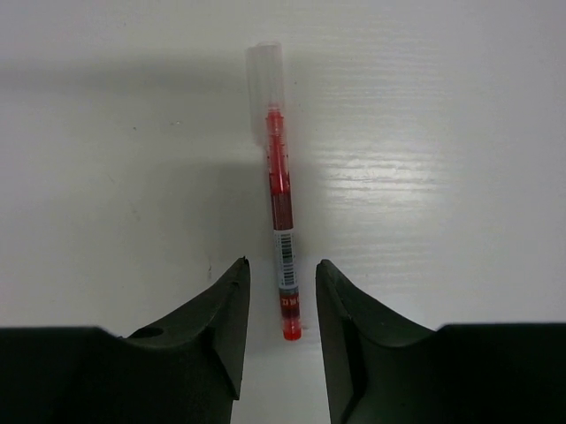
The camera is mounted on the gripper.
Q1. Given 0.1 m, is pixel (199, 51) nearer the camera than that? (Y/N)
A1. N

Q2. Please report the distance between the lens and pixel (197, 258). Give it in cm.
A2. About 17.4 cm.

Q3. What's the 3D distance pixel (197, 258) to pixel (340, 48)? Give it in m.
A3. They're about 0.121 m apart.

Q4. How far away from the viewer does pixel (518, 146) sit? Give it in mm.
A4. 168 mm.

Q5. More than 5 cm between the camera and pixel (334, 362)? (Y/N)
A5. Y

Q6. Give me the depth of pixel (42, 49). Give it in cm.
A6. Close to 15.5 cm.

